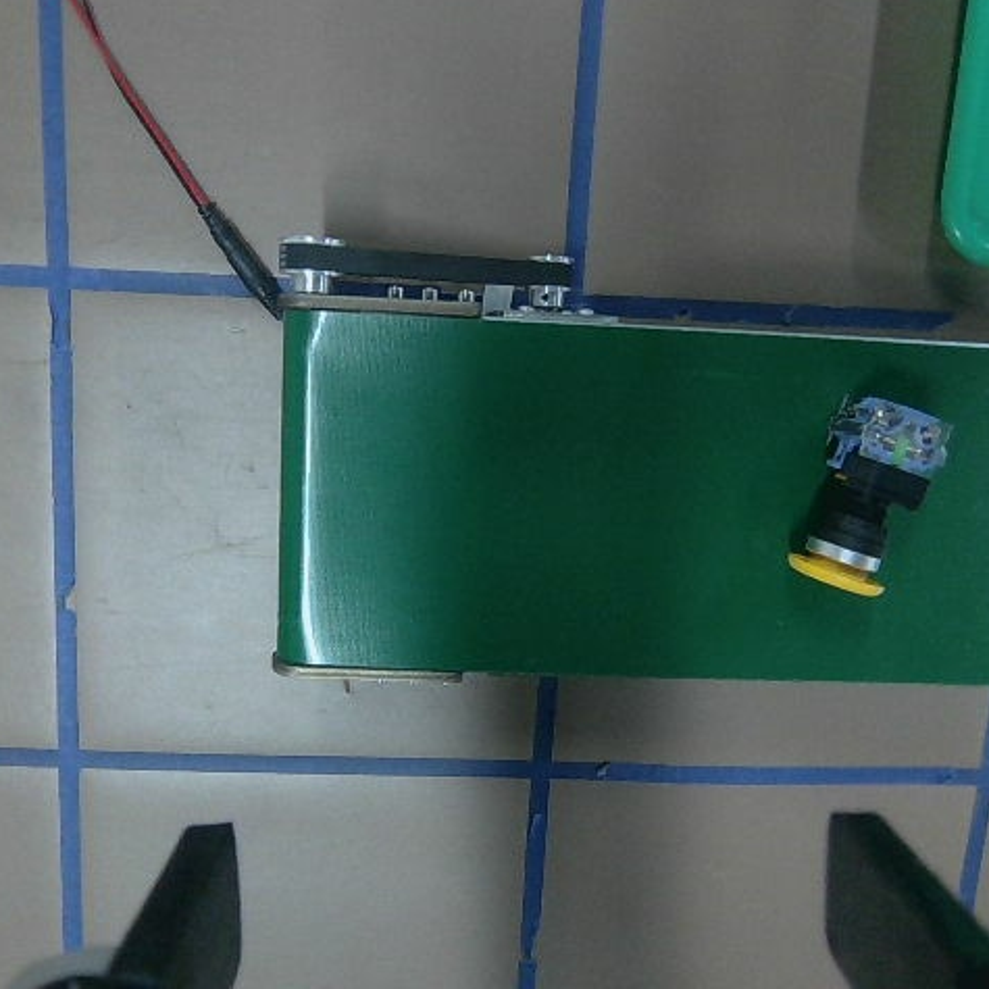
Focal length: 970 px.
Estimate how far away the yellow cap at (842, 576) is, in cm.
38.4
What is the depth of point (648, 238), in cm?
45.1
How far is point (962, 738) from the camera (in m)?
0.51
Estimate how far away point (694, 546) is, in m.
0.41
